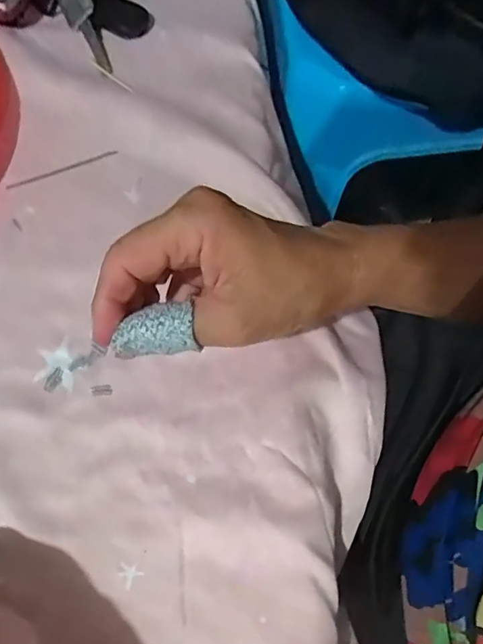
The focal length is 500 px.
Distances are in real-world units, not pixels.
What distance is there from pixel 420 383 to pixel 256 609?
192 millimetres

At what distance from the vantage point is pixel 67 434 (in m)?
0.293

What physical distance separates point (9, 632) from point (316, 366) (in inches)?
9.49

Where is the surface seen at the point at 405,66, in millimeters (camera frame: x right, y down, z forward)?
(123, -182, 446)

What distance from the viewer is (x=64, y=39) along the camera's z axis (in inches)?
16.68

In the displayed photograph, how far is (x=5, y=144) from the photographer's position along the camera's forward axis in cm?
38.2

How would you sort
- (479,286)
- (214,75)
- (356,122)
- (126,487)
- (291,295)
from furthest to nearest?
(356,122) → (214,75) → (479,286) → (126,487) → (291,295)

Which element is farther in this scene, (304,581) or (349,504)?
(349,504)

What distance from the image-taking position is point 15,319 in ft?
1.079

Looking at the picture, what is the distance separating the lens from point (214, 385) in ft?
1.015

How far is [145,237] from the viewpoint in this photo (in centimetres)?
23.8

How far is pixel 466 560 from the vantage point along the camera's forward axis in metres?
0.225

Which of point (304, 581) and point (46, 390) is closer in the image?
point (304, 581)

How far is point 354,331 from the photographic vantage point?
13.86 inches

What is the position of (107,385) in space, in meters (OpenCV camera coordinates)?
(-0.086, 0.044, 0.308)

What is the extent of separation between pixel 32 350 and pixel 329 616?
24.5cm

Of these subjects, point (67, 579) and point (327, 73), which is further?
point (327, 73)

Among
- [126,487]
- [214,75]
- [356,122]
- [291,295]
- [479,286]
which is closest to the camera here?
[291,295]

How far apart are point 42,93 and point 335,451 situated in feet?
1.071

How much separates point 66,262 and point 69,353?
0.222ft

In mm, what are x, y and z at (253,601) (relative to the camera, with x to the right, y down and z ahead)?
(7, 158, 251)

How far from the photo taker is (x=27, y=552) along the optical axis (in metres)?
0.259

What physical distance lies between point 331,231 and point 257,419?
11.2 cm
